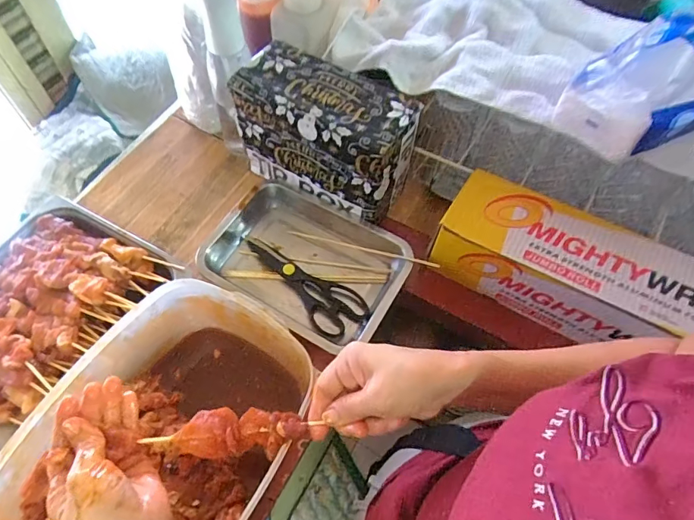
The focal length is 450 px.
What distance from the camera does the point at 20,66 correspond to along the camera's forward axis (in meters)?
1.069

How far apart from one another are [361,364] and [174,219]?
429mm

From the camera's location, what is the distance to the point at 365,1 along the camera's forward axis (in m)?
0.788

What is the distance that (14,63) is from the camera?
3.460 feet

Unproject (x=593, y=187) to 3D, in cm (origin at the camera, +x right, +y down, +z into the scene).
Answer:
(29.1, -8.6, 56.3)

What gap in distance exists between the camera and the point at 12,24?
3.393 feet

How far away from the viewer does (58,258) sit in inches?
21.28

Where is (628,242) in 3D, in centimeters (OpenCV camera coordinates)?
(32.4, -2.1, 55.1)

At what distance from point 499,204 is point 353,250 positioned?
0.198 m

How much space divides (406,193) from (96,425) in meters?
0.514

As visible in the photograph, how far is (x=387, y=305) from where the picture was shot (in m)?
0.567

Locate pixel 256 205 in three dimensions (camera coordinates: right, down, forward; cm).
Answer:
(-13.9, -8.2, 66.7)

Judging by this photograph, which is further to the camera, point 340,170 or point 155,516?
point 340,170

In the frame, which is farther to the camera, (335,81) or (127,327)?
(335,81)

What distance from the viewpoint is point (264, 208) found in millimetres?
670

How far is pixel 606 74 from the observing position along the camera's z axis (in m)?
0.469

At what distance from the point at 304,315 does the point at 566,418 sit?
1.225 feet

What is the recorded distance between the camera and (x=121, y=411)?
1.178 feet

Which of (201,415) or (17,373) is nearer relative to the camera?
(201,415)

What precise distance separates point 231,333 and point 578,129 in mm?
466

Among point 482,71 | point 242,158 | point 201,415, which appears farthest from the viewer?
point 242,158

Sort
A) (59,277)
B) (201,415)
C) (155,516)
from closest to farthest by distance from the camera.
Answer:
(155,516) < (201,415) < (59,277)

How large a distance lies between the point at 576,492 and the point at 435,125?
1.551 feet
